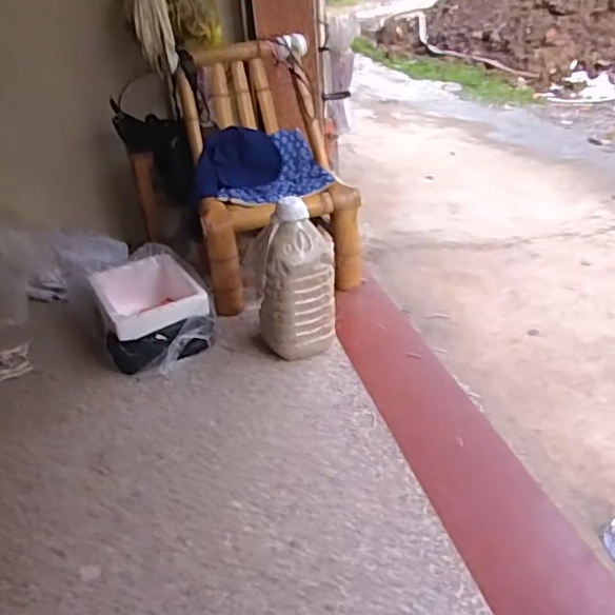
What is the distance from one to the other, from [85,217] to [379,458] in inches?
60.15

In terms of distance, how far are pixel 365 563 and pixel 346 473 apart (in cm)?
20.8

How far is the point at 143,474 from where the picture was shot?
4.094 ft

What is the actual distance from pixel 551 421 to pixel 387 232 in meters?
1.054

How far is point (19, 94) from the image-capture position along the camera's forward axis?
204.7cm

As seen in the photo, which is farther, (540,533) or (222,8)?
(222,8)

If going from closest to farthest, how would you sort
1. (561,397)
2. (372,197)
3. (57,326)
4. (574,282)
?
(561,397) < (57,326) < (574,282) < (372,197)

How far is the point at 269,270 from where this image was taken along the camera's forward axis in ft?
4.774

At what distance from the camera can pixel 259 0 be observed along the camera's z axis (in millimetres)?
2071

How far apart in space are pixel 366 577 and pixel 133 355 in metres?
0.799

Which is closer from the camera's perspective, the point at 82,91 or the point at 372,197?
the point at 82,91

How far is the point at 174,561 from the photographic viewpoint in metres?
1.072

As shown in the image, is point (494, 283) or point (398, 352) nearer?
point (398, 352)

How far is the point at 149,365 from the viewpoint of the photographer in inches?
60.37

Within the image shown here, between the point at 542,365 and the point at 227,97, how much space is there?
119.8 cm

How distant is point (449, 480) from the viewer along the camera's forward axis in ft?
3.859

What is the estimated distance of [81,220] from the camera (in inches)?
88.34

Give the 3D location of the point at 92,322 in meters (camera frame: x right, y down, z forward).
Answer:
(-0.594, 0.042, 1.684)

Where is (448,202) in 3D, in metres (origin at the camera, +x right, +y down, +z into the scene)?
(0.602, -0.449, 2.616)

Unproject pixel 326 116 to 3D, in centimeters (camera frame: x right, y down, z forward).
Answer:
(7.1, -69.9, 223.1)

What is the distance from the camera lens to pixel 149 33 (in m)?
1.749

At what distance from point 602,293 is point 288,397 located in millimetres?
1122

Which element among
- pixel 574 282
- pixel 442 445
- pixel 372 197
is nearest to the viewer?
pixel 442 445
